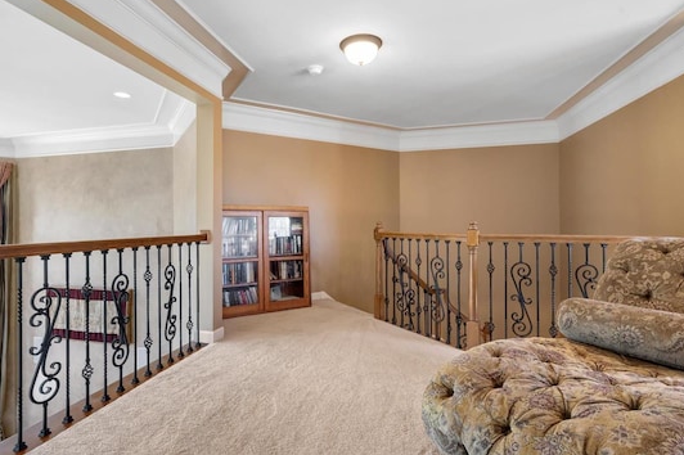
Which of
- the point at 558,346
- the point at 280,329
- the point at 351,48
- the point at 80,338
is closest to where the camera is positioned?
the point at 558,346

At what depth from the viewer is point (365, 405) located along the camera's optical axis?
2.02 meters

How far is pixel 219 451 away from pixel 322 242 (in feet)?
10.3

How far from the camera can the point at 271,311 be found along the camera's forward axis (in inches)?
155

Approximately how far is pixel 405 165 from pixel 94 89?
3902 millimetres

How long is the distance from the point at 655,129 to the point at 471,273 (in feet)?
6.33

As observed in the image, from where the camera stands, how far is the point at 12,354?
16.3 feet

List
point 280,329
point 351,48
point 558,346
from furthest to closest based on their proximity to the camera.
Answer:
point 280,329
point 351,48
point 558,346

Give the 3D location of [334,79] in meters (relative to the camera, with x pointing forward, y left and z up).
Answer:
(3.36, 0.07, 1.39)

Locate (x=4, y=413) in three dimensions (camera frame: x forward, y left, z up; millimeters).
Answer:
(4982, 4844, -2660)

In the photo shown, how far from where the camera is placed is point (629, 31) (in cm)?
269

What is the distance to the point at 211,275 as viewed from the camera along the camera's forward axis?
3.04 m

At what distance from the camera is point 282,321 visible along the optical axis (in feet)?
11.7

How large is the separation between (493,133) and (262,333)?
4.00 meters

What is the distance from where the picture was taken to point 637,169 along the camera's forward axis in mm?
3390

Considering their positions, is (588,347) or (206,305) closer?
(588,347)

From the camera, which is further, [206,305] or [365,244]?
[365,244]

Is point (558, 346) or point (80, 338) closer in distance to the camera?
point (558, 346)

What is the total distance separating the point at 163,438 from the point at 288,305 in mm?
2392

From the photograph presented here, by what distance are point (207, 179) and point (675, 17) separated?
3.55m

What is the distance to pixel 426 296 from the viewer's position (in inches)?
181

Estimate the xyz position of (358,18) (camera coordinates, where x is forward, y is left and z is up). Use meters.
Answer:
(2.36, -0.10, 1.38)

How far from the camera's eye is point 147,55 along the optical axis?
2.27 metres
